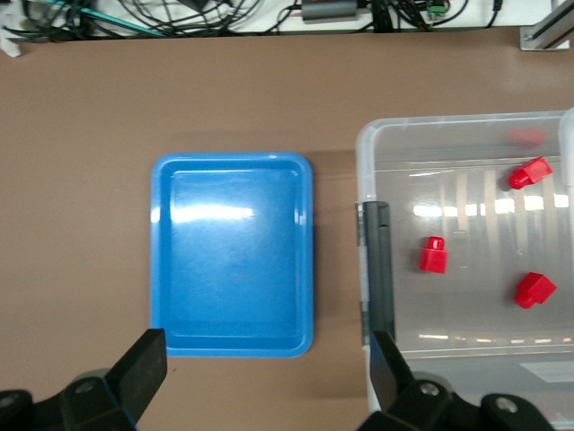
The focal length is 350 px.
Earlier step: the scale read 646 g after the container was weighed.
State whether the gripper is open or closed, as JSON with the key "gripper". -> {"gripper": "open"}
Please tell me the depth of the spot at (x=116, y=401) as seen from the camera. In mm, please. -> 104 millimetres.
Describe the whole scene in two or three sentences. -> A shallow blue tray sits on a plain brown surface, with a clear plastic container holding several small red objects to its right. Black gripper parts reach in from the bottom edge, and a tangle of cables runs along the top.
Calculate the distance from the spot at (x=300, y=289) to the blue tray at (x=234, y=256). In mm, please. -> 126 millimetres.
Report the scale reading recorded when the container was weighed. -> The scale read 646 g.
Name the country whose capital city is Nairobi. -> Nairobi is the capital of Kenya.
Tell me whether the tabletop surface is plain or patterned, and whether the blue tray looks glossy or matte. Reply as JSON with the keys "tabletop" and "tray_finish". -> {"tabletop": "plain", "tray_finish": "glossy"}
